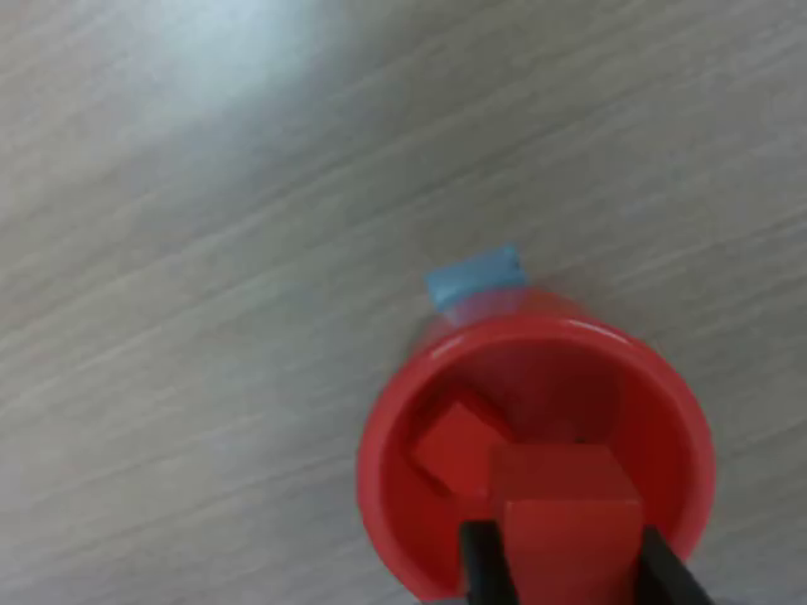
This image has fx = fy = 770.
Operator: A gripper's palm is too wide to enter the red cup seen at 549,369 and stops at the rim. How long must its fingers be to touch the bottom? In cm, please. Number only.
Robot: 7.0
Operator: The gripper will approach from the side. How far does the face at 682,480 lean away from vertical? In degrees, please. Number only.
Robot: 9
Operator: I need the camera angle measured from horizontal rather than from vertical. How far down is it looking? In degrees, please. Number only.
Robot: 76
